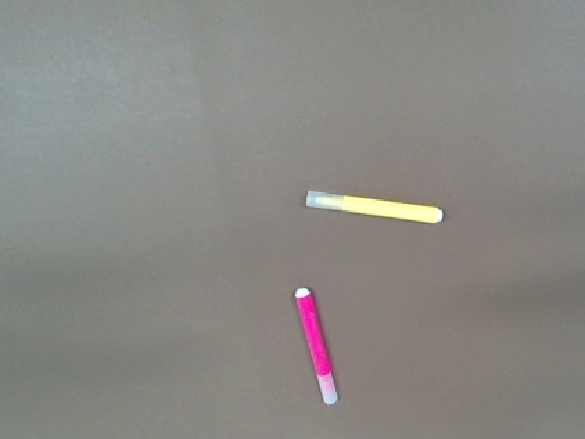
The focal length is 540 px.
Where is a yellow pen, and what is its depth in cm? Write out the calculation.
Location: (318, 200)
Edges: (306, 198), (442, 216)
Size in pixels = √((442 - 306)² + (216 - 198)²) = 137 px
Physical size ≈ 13.4 cm
Distance from the camera = focal length · physical size / size in pixels = 540 · 13.4 / 137 = 52.8 cm
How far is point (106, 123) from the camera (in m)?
0.510
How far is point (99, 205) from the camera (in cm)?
53.3
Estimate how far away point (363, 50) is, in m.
0.488
